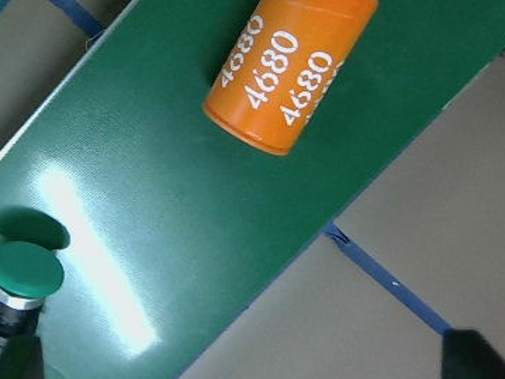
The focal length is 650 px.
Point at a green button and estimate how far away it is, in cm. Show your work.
Pixel: (26, 269)
Edge pixels: (17, 295), (34, 244)
Size in the image = sqrt((34 - 17)^2 + (295 - 244)^2) = 54 px
Physical size ≈ 2.6 cm
Depth = focal length * physical size / size in the image = 650 * 2.6 / 54 = 31.3 cm
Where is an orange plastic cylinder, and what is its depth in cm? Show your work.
Pixel: (307, 23)
Edge pixels: (243, 31), (331, 82)
Size in the image = sqrt((331 - 243)^2 + (82 - 31)^2) = 102 px
Physical size ≈ 4.5 cm
Depth = focal length * physical size / size in the image = 650 * 4.5 / 102 = 28.7 cm
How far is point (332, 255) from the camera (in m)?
0.424
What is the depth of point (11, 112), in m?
0.388
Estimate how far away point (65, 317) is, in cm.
35.0
